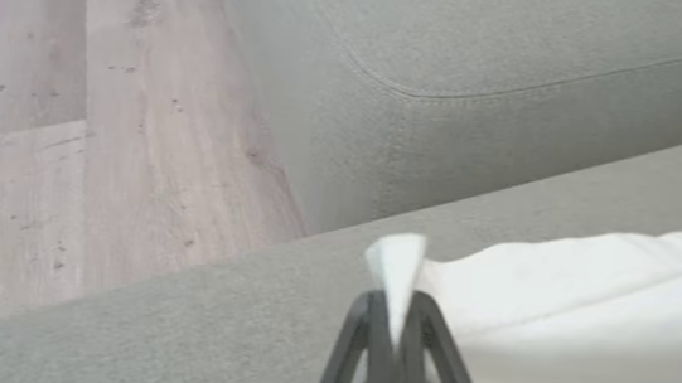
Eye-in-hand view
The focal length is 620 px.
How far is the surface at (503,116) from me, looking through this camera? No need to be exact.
45 centimetres
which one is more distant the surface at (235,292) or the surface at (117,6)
The surface at (117,6)
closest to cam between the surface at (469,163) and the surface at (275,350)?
The surface at (275,350)
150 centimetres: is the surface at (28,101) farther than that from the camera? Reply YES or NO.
NO
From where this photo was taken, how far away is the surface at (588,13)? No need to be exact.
49 centimetres
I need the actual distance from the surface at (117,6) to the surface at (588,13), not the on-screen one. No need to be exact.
110 centimetres
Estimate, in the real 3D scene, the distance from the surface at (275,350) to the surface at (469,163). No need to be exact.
26 centimetres
